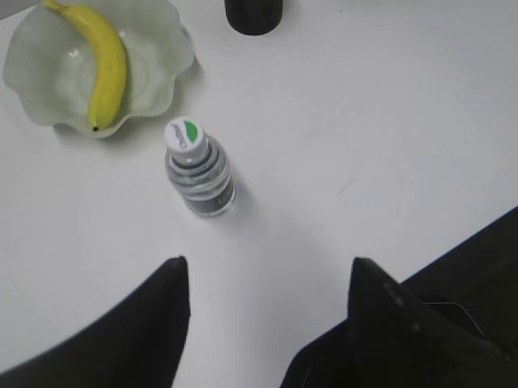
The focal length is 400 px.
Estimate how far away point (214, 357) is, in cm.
41.3
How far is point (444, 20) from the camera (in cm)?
54.4
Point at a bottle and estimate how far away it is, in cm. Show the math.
Position in the image: (197, 161)
Opposite edges: (172, 182), (222, 150)
Apparent span = sqrt((222 - 172)**2 + (182 - 150)**2) = 59 px
Real span ~ 5.3 cm
Distance = focal length * real span / apparent span = 400 * 5.3 / 59 = 35.9 cm
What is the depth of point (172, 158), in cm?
33.4
